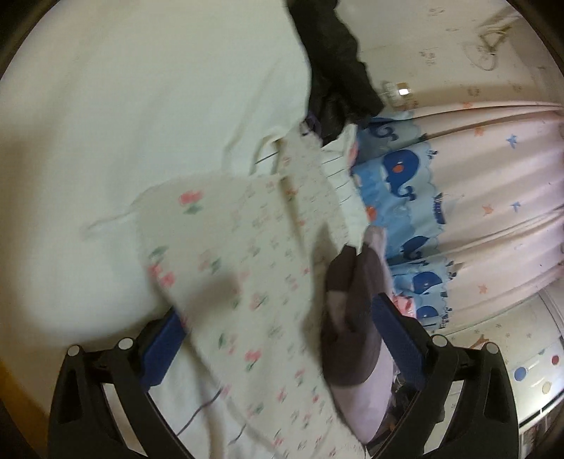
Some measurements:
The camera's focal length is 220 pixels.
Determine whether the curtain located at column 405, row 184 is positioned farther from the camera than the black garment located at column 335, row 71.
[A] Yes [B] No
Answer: A
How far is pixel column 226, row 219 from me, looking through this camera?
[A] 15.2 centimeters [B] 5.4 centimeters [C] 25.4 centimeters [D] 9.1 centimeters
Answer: A
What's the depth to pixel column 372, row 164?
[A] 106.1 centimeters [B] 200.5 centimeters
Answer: A
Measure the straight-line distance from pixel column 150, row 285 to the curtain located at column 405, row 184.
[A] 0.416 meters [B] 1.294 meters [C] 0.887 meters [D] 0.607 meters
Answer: B
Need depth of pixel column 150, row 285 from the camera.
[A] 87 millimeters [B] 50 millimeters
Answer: A
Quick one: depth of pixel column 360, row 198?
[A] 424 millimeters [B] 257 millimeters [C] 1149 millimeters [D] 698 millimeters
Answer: C
